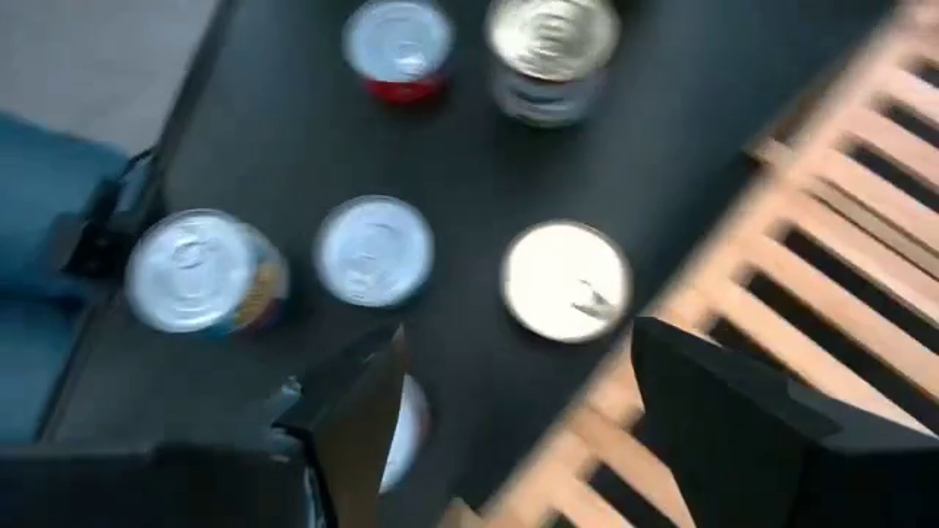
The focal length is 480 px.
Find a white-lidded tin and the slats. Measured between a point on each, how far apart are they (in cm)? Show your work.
White-lidded tin: pixel (565, 283), depth ≈ 33.9 cm
Slats: pixel (837, 192), depth ≈ 21.3 cm
Difference across the image ≈ 10.8 cm
Depth difference = 33.9 − 21.3 = 12.6 cm
Distance = √(difference across the image² + depth difference²) = √(10.8² + 12.6²) = 16.6 cm
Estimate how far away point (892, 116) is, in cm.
22.2
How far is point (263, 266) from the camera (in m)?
0.332
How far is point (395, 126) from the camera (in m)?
0.422
